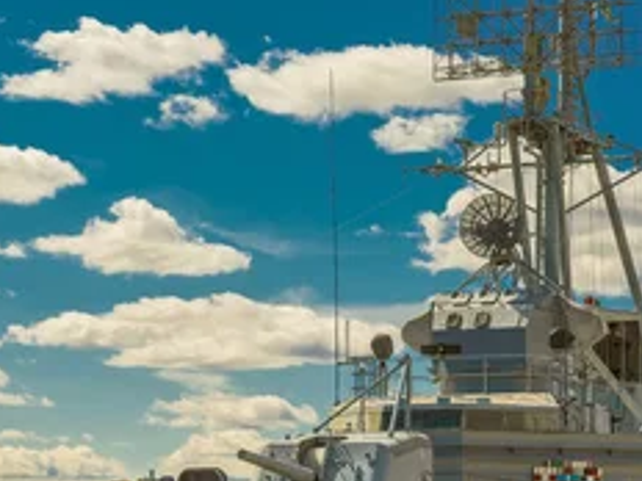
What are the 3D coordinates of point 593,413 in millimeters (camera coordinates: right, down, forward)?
(3293, 2101, 21766)

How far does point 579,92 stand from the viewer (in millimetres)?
24901

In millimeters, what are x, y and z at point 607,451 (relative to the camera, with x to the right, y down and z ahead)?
(3260, 2420, 20484)

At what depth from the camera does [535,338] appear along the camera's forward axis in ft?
72.3

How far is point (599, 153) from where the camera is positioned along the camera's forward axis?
2506 centimetres

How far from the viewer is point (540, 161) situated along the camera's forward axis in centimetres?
2478

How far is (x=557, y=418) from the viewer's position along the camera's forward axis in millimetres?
21049

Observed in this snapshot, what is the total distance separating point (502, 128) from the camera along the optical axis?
80.3ft

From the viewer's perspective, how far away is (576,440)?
804 inches

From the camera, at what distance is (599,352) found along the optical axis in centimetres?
2412

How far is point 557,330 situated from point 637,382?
2726 mm

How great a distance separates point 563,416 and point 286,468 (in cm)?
463

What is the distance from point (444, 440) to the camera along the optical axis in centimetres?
2041

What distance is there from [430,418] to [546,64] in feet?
20.2

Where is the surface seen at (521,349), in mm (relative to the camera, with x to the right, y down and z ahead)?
(2451, 1346, 22004)

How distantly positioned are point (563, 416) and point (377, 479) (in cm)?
403
